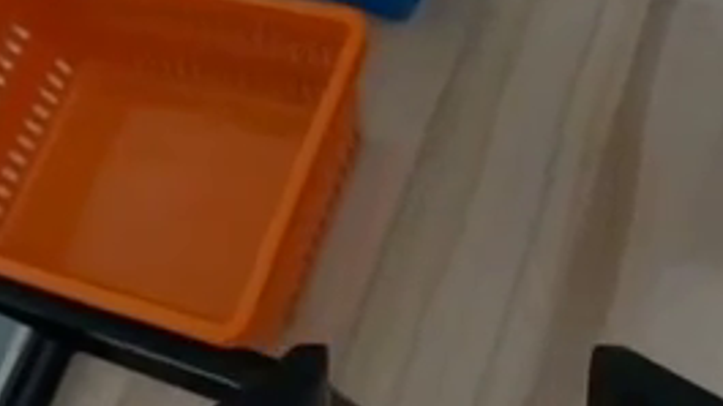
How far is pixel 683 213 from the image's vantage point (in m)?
0.449

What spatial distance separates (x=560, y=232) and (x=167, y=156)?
21.8cm

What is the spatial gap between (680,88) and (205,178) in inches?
10.95

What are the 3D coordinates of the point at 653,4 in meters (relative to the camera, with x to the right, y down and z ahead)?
(0.166, -0.113, 0.501)

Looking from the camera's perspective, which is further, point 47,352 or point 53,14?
point 47,352

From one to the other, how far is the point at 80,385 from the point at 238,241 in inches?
9.06

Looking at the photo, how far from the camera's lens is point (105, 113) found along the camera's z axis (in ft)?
1.165

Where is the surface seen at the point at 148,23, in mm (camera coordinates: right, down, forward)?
(-77, -65, 328)

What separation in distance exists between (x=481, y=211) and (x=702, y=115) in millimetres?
128

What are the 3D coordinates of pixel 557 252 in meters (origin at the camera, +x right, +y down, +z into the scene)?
(0.103, 0.026, 0.458)

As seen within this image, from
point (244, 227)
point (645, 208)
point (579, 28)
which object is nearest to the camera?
point (244, 227)

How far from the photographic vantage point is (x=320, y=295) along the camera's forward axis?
31.5 centimetres

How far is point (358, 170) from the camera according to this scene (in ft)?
1.093

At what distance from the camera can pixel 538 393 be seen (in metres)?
0.431

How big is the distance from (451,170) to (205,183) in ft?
0.633

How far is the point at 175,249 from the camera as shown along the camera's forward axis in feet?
1.064

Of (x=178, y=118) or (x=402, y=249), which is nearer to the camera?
(x=178, y=118)

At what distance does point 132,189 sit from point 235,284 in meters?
0.063

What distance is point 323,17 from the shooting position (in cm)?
28.4

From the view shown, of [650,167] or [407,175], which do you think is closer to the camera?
[407,175]

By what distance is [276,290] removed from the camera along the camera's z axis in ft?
0.892

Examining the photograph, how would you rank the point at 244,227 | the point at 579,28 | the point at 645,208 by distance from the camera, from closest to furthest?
the point at 244,227
the point at 645,208
the point at 579,28

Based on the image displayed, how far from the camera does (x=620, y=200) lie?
460mm
